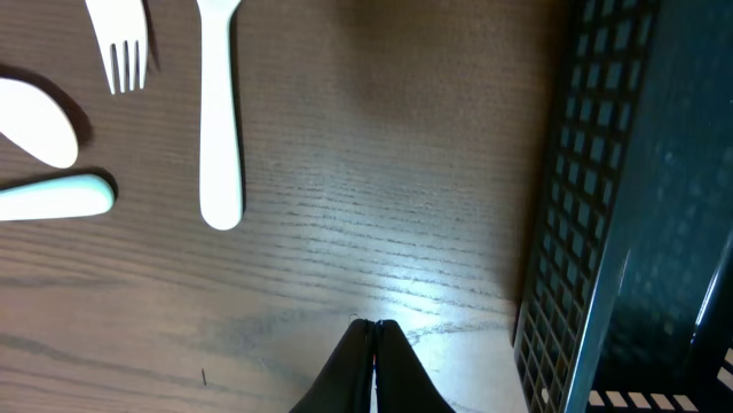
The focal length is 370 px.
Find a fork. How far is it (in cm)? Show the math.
Location: (110, 30)
Endpoints: (99, 48), (147, 35)
Size in the image = √((147 − 99)² + (48 − 35)²) = 50 px
Real size ≈ 2.4 cm
Depth = focal length × real size ÷ size in the image = 370 × 2.4 ÷ 50 = 17.8 cm
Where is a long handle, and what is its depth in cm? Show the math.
Location: (220, 172)
Endpoints: (201, 120), (234, 120)
Size in the image = 234 − 201 = 33 px
Real size ≈ 1.7 cm
Depth = focal length × real size ÷ size in the image = 370 × 1.7 ÷ 33 = 19.1 cm
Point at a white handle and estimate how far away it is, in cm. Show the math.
Location: (70, 196)
Endpoints: (54, 179), (58, 217)
Size in the image = √((58 − 54)² + (217 − 179)²) = 38 px
Real size ≈ 2.1 cm
Depth = focal length × real size ÷ size in the image = 370 × 2.1 ÷ 38 = 20.4 cm
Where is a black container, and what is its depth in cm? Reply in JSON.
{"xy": [624, 328], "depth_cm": 21.0}
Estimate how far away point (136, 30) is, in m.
0.172
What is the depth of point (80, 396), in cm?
25.4
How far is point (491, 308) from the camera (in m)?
0.215
